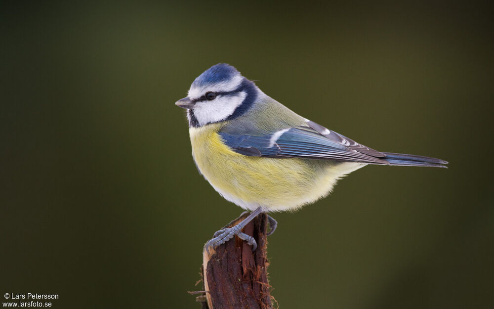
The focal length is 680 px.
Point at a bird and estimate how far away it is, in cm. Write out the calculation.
Pixel: (267, 150)
Edge pixels: (177, 105), (445, 166)
Size in pixels = sqrt((445 - 177)^2 + (166 - 105)^2) = 275 px
Real size: about 11.4 cm
Depth = focal length * real size / size in pixels = 680 * 11.4 / 275 = 28.2 cm
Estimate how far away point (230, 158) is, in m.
0.278
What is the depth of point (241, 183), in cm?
27.5
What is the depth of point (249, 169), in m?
0.275
